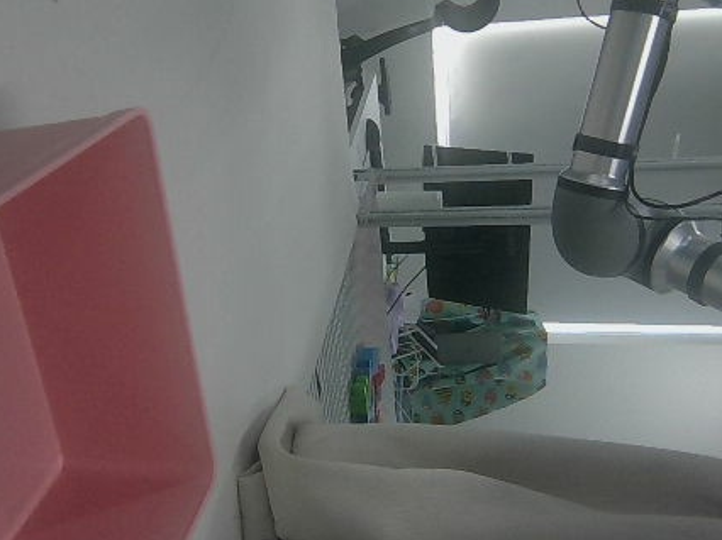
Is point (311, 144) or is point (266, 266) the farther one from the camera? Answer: Point (311, 144).
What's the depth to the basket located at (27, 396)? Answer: Approx. 18.0 inches.
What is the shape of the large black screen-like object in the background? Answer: Rectangular
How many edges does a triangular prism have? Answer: Nine edges
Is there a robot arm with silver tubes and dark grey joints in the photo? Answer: Yes, there is a robot arm with silver tubes and dark grey joints.
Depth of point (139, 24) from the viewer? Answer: Approx. 24.0 inches.
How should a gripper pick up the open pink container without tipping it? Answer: Grip the rim and keep it level
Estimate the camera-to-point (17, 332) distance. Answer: Approx. 17.5 inches.
